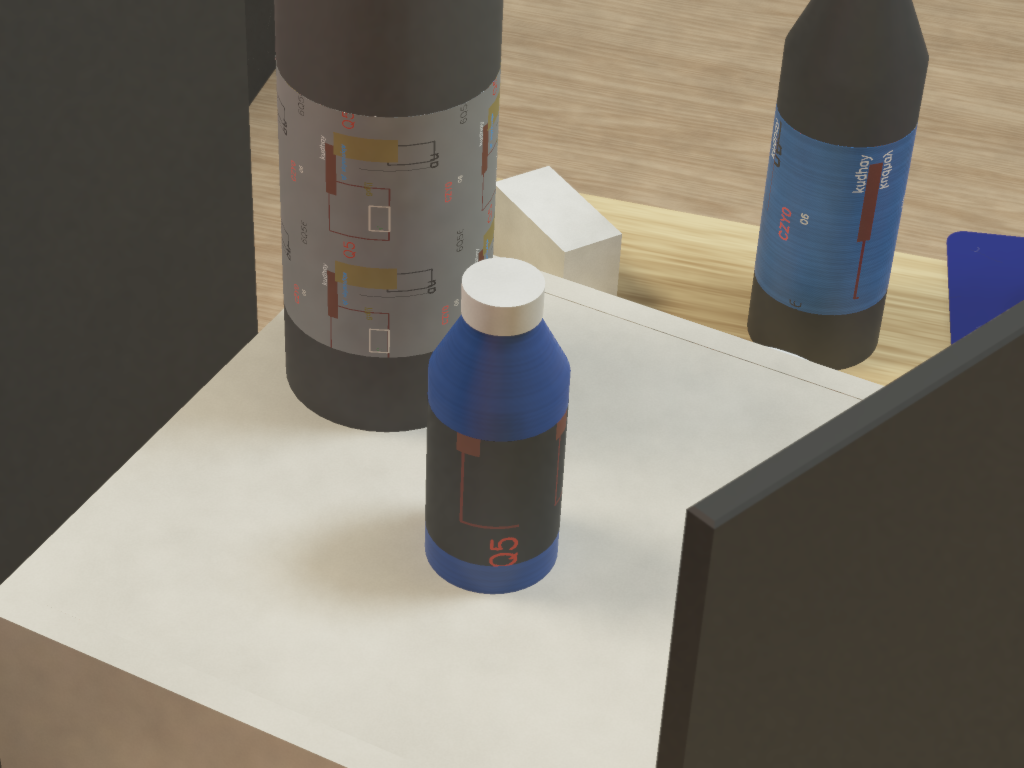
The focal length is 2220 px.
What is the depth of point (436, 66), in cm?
82.5
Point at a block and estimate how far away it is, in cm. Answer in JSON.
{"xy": [556, 230], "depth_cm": 126.1}
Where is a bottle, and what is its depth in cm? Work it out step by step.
Pixel: (496, 435)
Edge pixels: (427, 423), (566, 428)
Size in the image = √((566 − 427)² + (428 − 423)²) = 139 px
Actual size ≈ 5.2 cm
Depth = focal length × actual size / size in the image = 2220 × 5.2 / 139 = 83.1 cm
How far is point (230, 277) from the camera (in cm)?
146.0
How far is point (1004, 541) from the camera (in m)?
0.562
